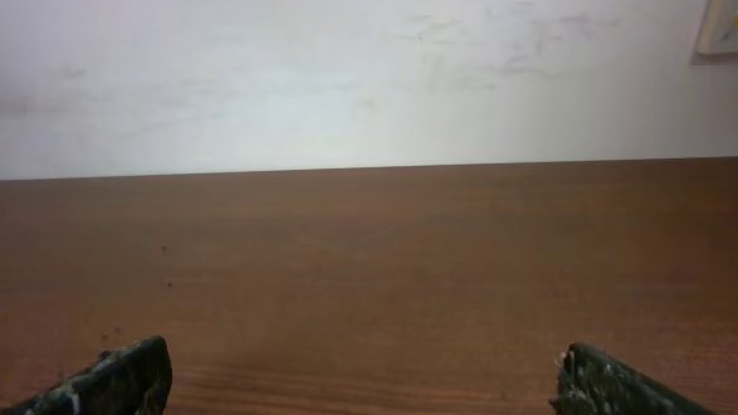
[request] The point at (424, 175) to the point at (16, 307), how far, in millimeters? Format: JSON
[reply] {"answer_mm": 491}
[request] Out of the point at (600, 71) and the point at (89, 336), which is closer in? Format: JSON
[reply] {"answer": "point at (89, 336)"}
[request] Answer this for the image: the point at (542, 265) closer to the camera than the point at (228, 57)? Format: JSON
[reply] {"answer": true}
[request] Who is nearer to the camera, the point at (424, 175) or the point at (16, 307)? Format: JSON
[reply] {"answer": "point at (16, 307)"}
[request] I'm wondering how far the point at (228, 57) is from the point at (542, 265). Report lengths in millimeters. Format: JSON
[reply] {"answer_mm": 495}
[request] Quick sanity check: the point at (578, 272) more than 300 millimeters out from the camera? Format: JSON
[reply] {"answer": true}
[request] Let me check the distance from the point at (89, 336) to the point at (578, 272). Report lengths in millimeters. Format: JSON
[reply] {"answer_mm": 444}
